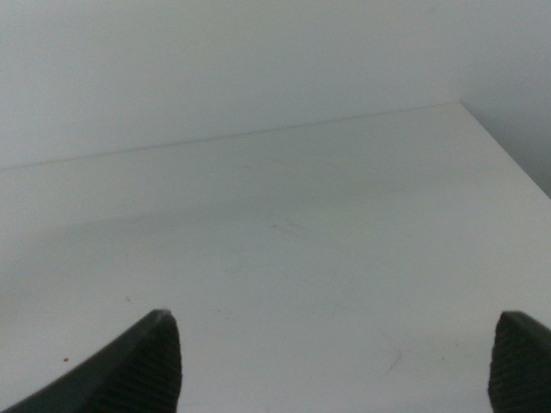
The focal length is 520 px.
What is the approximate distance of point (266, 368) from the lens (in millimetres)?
317

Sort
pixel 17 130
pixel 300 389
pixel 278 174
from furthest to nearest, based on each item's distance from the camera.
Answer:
pixel 17 130 > pixel 278 174 > pixel 300 389

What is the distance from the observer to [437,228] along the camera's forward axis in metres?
0.417

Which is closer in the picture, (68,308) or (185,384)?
(185,384)

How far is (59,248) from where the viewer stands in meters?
0.483

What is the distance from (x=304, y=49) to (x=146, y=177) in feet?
0.769

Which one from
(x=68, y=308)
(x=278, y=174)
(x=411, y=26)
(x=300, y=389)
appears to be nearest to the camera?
(x=300, y=389)

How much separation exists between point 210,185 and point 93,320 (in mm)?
206

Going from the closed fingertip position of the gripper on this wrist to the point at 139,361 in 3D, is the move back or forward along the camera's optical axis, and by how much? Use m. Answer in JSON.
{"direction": "back", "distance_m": 0.023}

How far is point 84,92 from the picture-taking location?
25.03 inches

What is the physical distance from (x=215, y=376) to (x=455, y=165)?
318 mm

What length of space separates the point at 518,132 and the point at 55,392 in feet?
2.253

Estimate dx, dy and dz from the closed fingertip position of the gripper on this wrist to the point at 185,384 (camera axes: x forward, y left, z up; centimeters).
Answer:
(19.9, 6.8, -7.5)

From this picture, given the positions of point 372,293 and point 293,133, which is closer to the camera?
point 372,293

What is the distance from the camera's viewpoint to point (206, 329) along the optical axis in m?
0.356

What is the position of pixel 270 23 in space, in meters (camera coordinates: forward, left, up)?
(0.592, 0.006, 0.208)

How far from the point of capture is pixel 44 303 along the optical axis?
1.355ft

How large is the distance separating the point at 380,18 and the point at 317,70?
0.302 feet

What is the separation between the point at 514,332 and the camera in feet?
0.338

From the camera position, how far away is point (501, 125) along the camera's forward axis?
65.6 centimetres

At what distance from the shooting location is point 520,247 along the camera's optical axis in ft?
1.244

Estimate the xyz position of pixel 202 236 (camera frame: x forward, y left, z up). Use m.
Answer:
(0.463, 0.064, -0.027)

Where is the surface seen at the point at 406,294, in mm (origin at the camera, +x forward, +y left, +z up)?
(355, -91, -61)

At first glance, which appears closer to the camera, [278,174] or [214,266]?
[214,266]

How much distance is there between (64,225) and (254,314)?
0.835 ft

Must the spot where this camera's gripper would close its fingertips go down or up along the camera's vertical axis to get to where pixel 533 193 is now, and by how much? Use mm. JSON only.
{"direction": "up", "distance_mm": 44}

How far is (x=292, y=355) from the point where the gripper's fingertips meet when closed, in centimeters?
21.4
